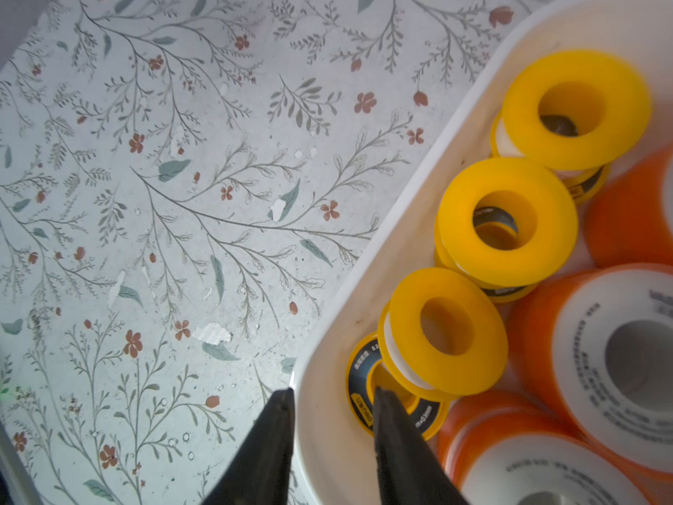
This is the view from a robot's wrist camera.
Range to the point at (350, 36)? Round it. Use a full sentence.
The range from the camera to the point at (350, 36) is 0.22 meters.
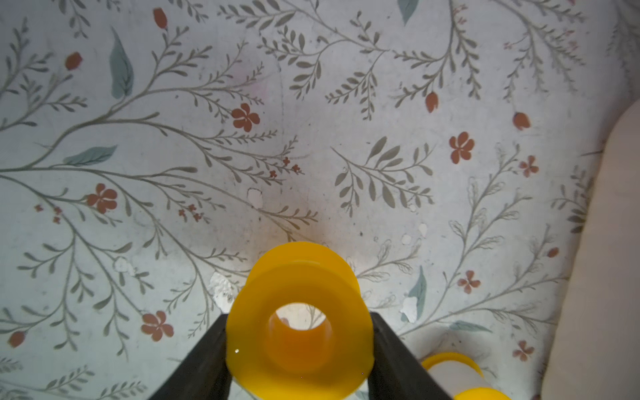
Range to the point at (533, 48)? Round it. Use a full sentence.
The range from the camera to the point at (533, 48) is 0.13 meters.
